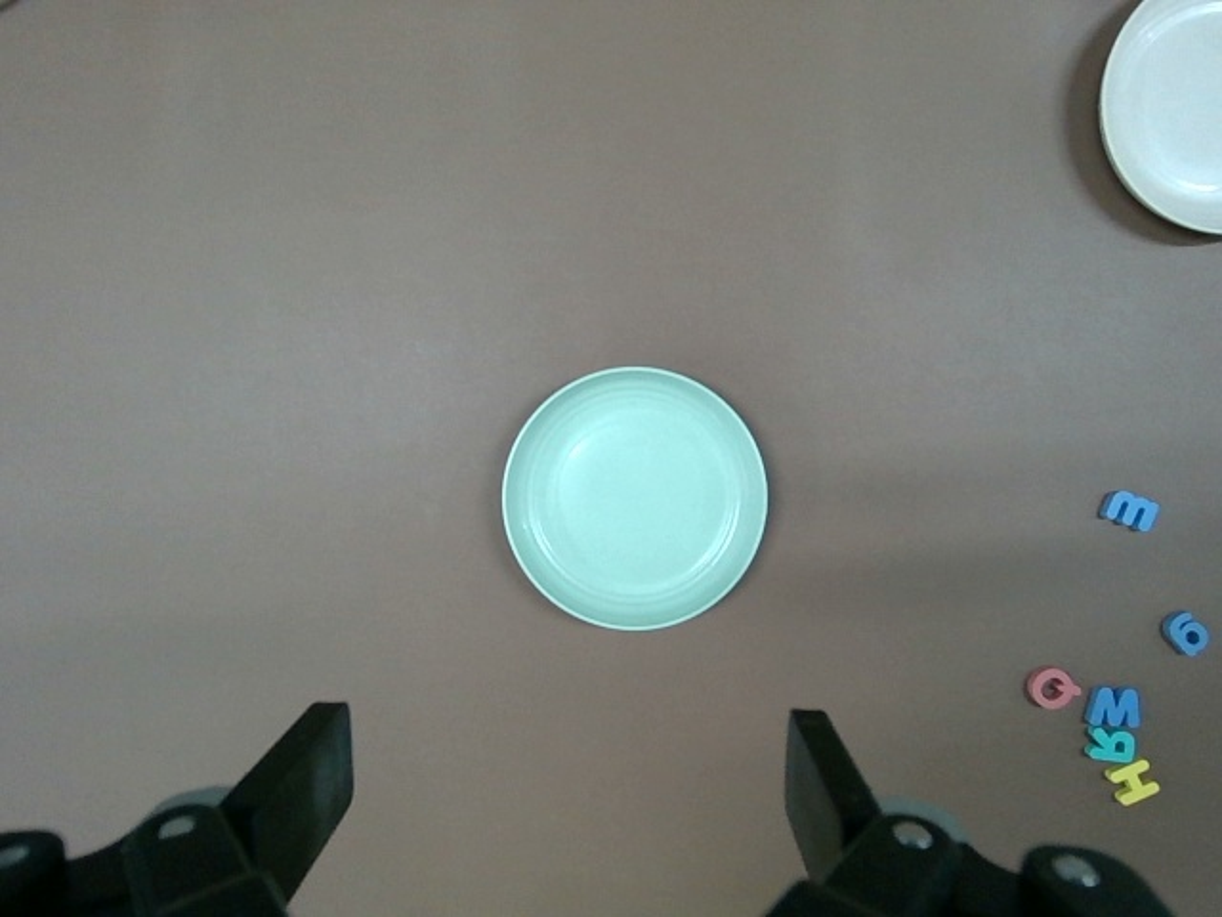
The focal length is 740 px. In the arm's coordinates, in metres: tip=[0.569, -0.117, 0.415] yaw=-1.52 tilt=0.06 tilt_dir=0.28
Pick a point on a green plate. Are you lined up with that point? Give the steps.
Green plate: pixel (634, 497)
Going straight down, the gripper lands at: (612, 531)
Offset right in the image ~ 0.017 m
Offset up in the image ~ 0.026 m
Image right, in the arm's axes = (cos(yaw), sin(yaw)) = (cos(-1.52), sin(-1.52)) = (0.051, -0.999)
Image up, in the arm's axes = (-sin(yaw), cos(yaw)) = (0.999, 0.051)
Move = offset right * image right + offset up * image up = 0.017 * (0.051, -0.999) + 0.026 * (0.999, 0.051) = (0.027, -0.016) m
Target = tip + move = (0.569, -0.117) + (0.027, -0.016) = (0.596, -0.133) m
Distance to move = sqrt(0.027**2 + (-0.016)**2) = 0.031 m
Lined up (within 0.02 m)? 0.031 >= 0.02, so no
